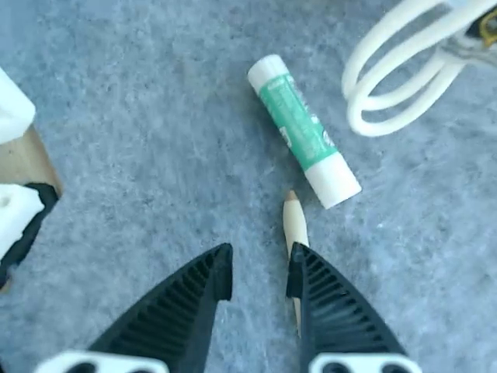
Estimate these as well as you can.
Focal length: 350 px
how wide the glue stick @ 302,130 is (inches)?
0.7 in.

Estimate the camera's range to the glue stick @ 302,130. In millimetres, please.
166 mm.

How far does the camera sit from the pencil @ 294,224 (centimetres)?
16.7 cm.

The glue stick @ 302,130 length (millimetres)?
80 mm.

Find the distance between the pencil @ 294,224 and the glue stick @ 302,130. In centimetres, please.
4.5 cm.

